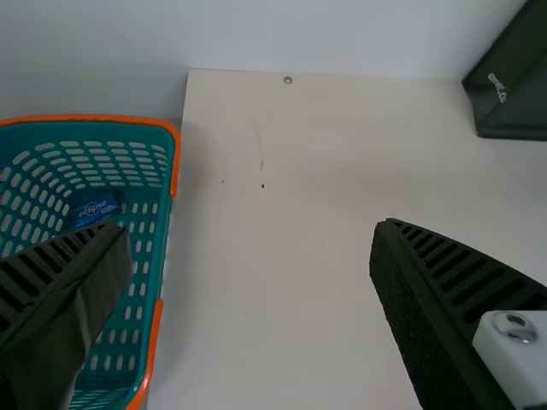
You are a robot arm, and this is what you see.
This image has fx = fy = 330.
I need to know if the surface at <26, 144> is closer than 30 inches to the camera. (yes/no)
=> yes
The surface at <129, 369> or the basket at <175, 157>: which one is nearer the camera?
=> the basket at <175, 157>
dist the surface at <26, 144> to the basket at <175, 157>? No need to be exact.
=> 9 inches
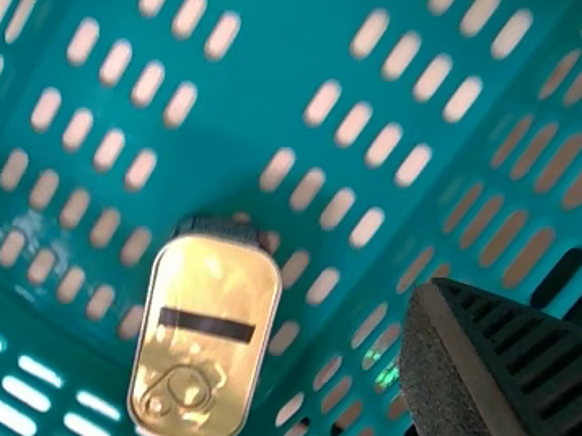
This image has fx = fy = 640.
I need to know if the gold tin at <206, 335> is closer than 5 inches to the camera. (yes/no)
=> no
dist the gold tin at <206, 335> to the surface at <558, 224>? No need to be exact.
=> 6 inches
